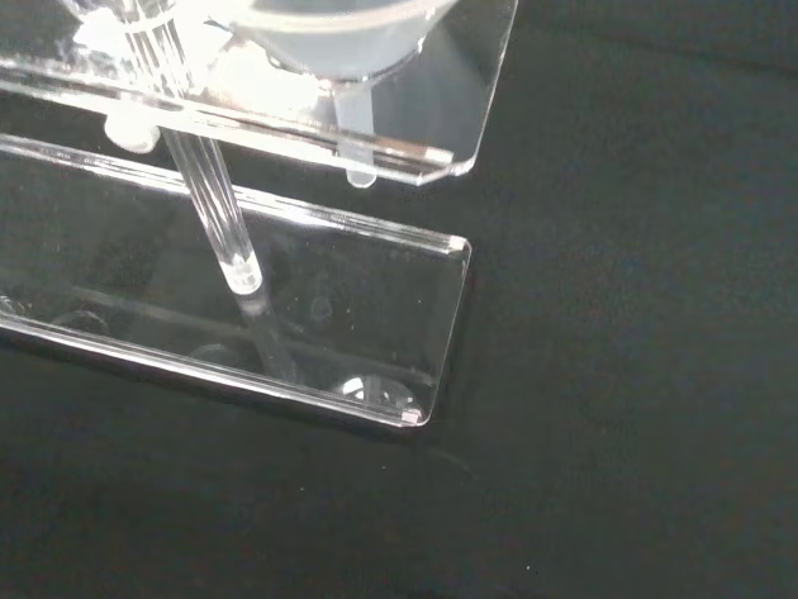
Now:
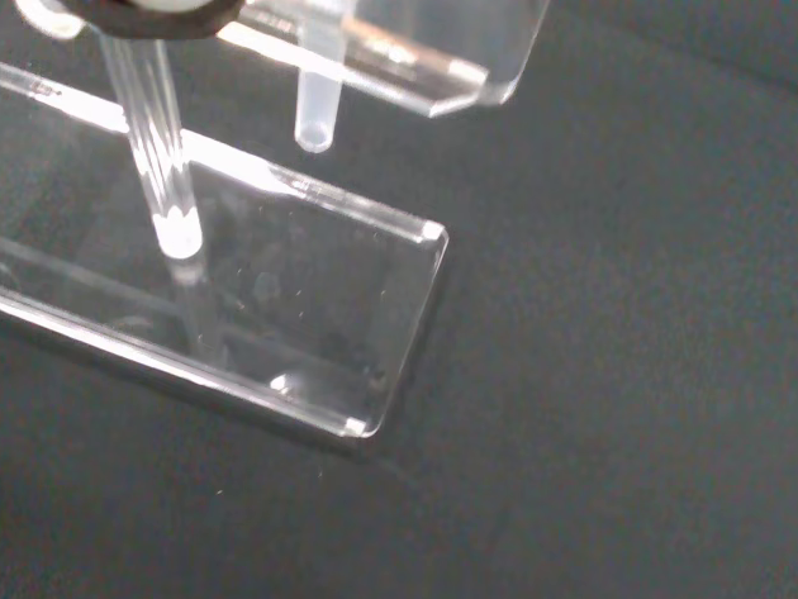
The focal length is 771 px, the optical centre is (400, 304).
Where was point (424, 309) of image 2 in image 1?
[457, 313]
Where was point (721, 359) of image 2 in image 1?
[729, 327]
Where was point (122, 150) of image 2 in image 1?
[187, 206]
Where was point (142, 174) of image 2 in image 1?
[207, 230]
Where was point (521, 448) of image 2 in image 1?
[553, 425]
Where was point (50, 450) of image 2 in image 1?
[160, 463]
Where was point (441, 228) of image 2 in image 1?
[464, 240]
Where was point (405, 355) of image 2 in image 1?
[445, 354]
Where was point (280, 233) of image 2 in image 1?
[327, 261]
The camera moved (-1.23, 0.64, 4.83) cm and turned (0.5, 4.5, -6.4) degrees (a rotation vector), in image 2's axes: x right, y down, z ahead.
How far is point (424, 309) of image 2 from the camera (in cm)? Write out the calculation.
Match in image 1: (457, 313)
Lens distortion: small
Corrected for the turn = (457, 313) rotated by (-0.5, -4.5, 6.4) degrees = (395, 323)
Disparity in x = 395 - 424 = -29 px
Pixels from centre = 395 - 400 = -5 px
Depth = (focal length · move right - pixels from centre · move ahead) / disparity = (771 · (-1.23) - (-5) · 4.83) / (-29) = (-948.33 - (-24.15)) / (-29) = -924.18 / (-29) = 31.9 cm
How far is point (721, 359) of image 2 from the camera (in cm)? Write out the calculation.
Match in image 1: (729, 327)
Lens distortion: small
Corrected for the turn = (729, 327) rotated by (-0.5, -4.5, 6.4) degrees = (655, 365)
Disparity in x = 655 - 721 = -66 px
Pixels from centre = 655 - 400 = 255 px
Depth = (focal length · move right - pixels from centre · move ahead) / disparity = (771 · (-1.23) - 255 · 4.83) / (-66) = (-948.33 - 1231.65) / (-66) = -2179.98 / (-66) = 33.0 cm
